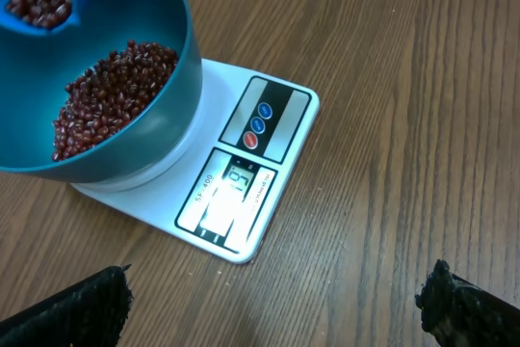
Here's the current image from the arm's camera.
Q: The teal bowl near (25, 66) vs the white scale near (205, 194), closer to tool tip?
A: The white scale.
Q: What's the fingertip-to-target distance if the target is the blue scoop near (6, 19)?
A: 258 mm.
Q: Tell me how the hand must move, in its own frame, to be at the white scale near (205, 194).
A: 58 mm to the left; 45 mm down; 135 mm forward.
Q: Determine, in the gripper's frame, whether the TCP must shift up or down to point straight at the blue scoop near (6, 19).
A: Up.
